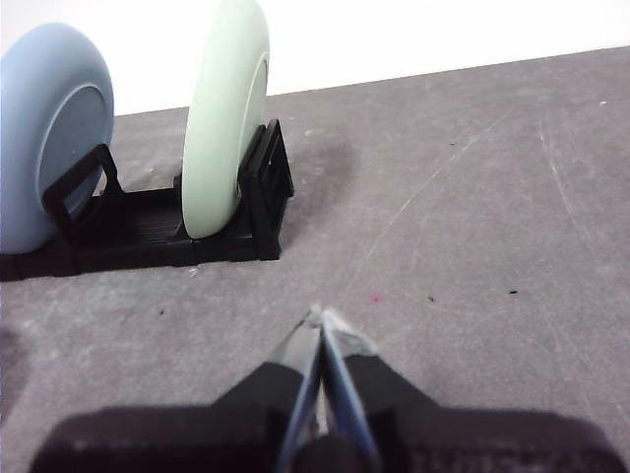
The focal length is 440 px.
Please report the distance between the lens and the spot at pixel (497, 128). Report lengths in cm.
about 50.9 cm
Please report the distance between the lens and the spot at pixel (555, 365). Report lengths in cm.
about 24.6 cm
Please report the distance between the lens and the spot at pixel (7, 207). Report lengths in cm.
about 32.2 cm
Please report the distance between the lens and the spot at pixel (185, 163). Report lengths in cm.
about 28.0 cm
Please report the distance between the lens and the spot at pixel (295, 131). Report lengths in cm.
about 60.1 cm
